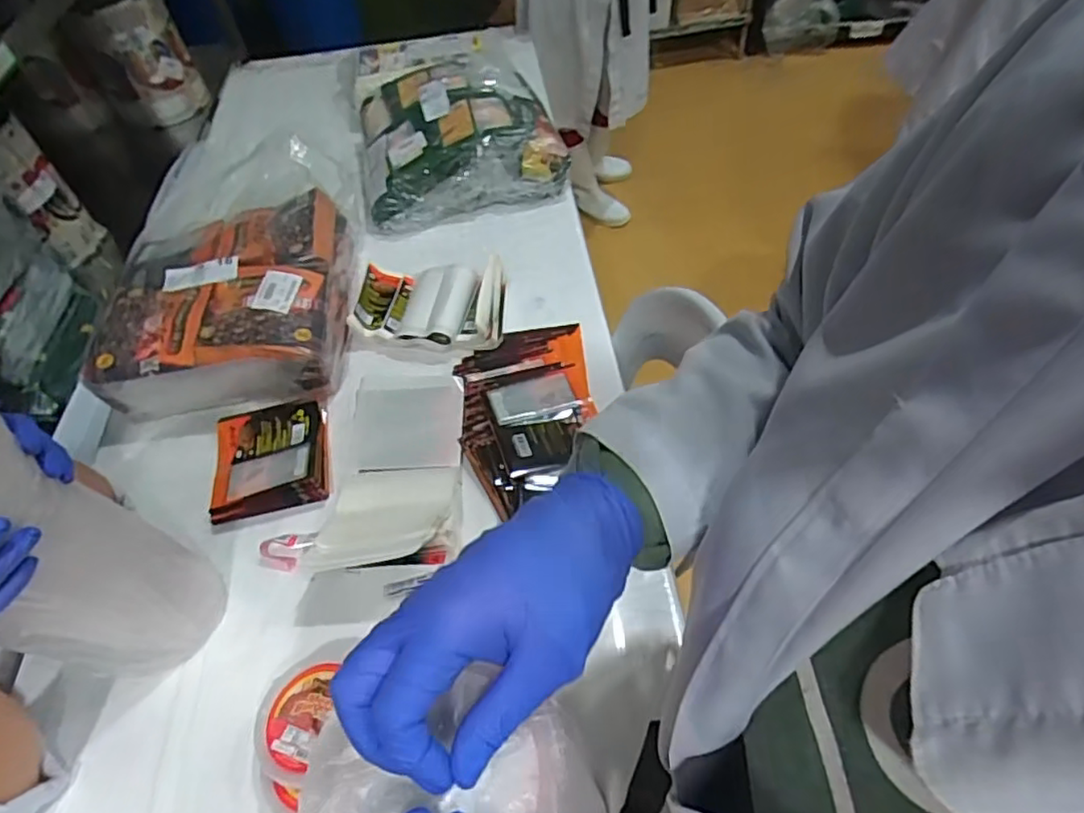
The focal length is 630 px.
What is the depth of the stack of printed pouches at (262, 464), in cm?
85.7
